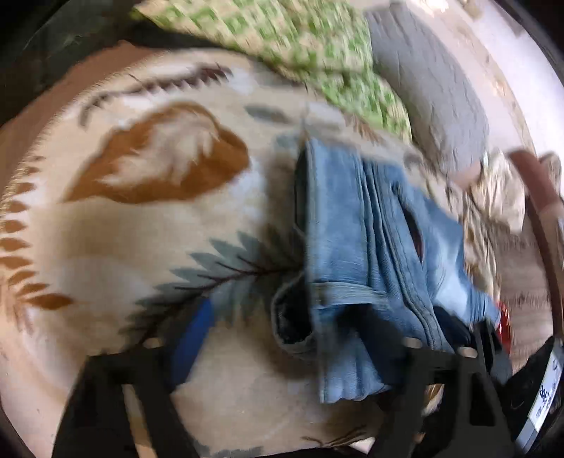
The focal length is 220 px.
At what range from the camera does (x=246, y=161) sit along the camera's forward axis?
6.78 inches

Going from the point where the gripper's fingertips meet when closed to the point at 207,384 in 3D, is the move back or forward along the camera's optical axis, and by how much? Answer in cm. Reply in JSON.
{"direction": "back", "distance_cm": 2.3}

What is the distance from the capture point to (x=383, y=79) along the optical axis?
15.13 inches

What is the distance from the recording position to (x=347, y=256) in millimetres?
124

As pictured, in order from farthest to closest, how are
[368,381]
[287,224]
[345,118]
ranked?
[345,118], [287,224], [368,381]

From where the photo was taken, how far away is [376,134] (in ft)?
1.200

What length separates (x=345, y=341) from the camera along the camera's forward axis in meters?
0.105

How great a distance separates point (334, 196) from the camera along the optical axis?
5.47 inches

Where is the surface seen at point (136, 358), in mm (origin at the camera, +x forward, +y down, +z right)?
(58, 43, -53)

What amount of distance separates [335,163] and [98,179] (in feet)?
0.587

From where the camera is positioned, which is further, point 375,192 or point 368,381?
point 375,192

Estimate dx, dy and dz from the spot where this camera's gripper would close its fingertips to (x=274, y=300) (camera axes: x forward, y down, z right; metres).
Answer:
(0.010, 0.004, -0.004)

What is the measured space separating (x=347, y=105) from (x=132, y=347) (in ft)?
1.518

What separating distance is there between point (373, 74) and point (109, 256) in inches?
23.47

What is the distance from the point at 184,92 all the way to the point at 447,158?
0.627 m

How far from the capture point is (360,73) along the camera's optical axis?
0.322 m

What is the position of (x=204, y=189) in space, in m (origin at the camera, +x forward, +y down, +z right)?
(0.148, -0.039, -0.056)

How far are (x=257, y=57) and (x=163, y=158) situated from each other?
12.01 inches

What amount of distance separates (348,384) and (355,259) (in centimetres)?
7.3

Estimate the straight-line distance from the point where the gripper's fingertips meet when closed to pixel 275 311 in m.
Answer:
0.013

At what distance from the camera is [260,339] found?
5.15 inches

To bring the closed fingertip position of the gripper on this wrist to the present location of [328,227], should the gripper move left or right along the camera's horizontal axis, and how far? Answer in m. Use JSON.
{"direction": "right", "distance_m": 0.029}

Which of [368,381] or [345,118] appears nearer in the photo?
[368,381]

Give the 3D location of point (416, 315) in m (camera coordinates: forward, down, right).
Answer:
(0.113, 0.047, 0.087)

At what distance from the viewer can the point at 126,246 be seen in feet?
0.364

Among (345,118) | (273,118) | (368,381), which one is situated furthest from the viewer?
(345,118)
